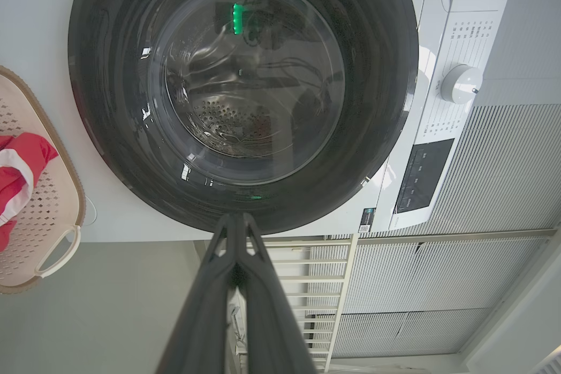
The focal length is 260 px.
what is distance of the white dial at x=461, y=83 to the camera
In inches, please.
I'd estimate 14 in.
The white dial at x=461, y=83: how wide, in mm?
Probably around 52 mm.
